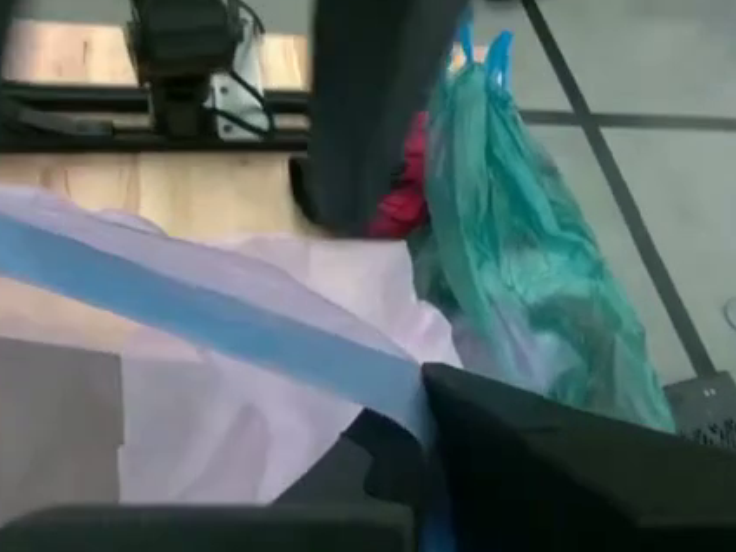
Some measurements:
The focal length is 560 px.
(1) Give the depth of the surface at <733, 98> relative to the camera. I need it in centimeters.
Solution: about 230.1 cm
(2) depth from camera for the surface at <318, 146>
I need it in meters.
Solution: about 0.101 m
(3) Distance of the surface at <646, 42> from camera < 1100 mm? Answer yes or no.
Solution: no
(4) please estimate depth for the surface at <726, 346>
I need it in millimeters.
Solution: about 1623 mm
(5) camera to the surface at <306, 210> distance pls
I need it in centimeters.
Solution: about 55.9 cm
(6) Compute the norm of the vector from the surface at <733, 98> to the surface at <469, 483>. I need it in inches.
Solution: about 109.8 in
